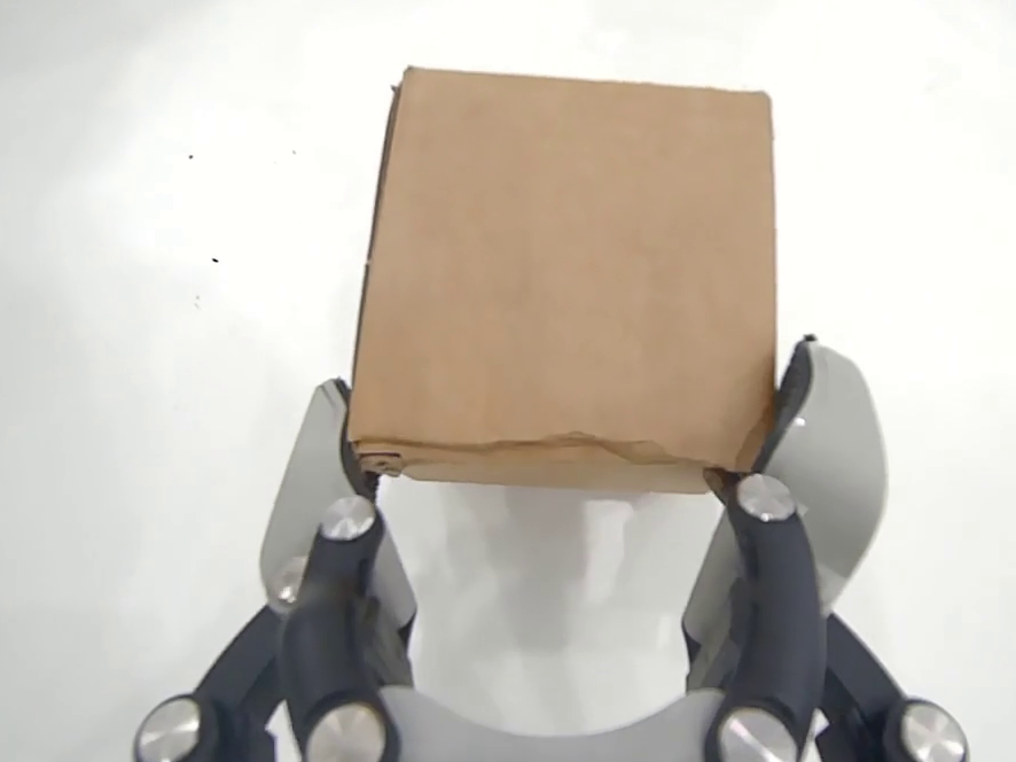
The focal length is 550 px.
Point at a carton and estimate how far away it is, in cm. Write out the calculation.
Position in the image: (572, 270)
Edge pixels: (366, 270), (775, 298)
Size in pixels = √((775 - 366)² + (298 - 270)²) = 410 px
Real size ≈ 7.4 cm
Depth = focal length × real size / size in pixels = 550 × 7.4 / 410 = 9.9 cm
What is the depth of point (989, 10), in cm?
21.1
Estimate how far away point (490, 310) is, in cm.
9.7
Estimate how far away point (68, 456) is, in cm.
17.7
